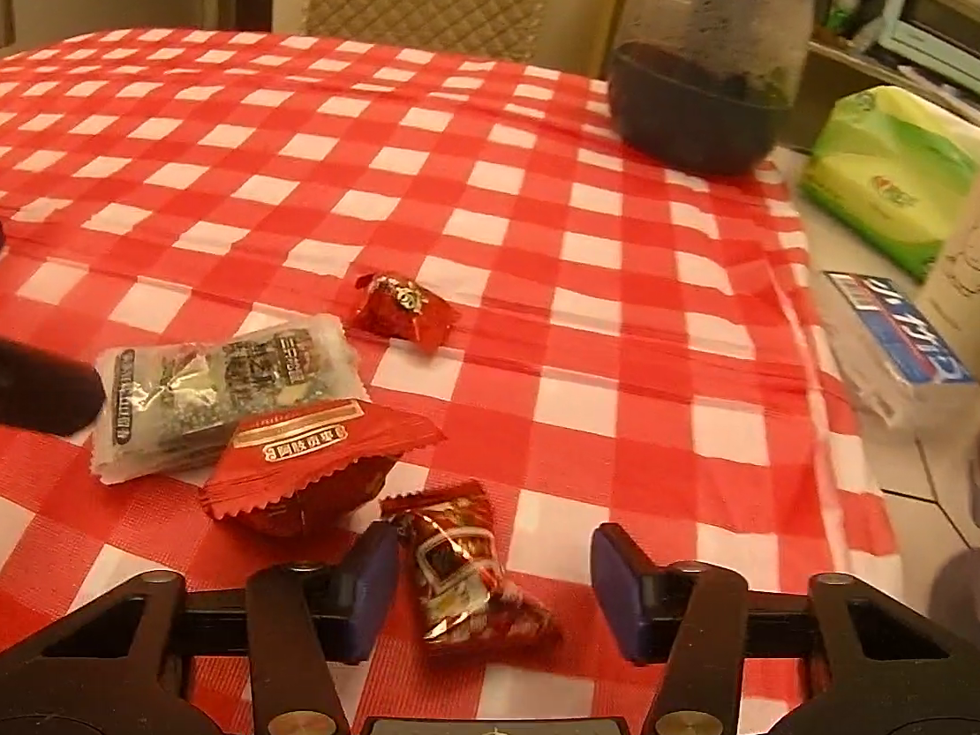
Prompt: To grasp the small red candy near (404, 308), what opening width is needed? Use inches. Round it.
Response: 1 inch.

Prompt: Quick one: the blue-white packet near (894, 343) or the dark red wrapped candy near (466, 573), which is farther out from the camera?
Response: The blue-white packet.

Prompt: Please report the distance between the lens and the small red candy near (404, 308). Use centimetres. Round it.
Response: 23 centimetres.

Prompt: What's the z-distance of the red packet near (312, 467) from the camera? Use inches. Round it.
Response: 5 inches.

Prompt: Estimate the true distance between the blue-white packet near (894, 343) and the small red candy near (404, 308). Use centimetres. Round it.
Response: 20 centimetres.

